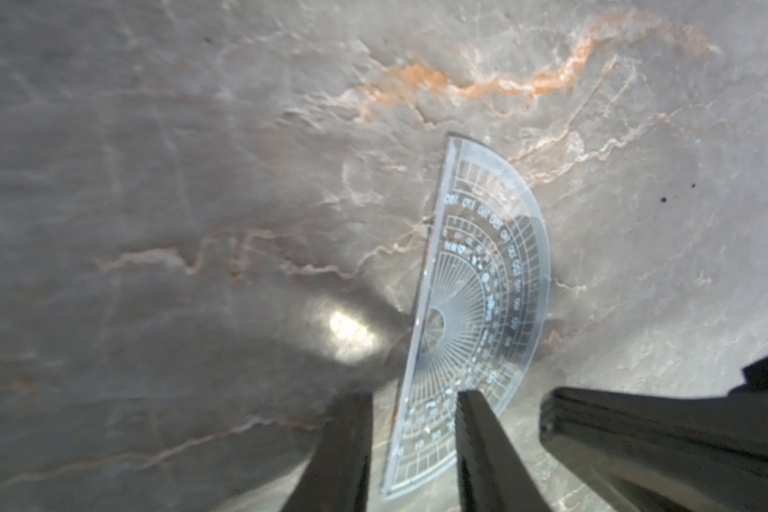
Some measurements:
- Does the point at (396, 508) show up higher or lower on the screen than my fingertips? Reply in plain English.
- The point at (396, 508) is lower in the frame.
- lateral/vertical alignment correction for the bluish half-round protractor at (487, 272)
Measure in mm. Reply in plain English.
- Needs 26 millimetres right and 22 millimetres up to point at the bluish half-round protractor at (487, 272).
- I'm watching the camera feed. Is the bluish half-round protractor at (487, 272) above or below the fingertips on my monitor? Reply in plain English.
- In the photo, the bluish half-round protractor at (487, 272) is above the fingertips.
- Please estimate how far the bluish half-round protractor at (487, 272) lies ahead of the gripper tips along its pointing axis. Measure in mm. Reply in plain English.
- The bluish half-round protractor at (487, 272): 29 millimetres.
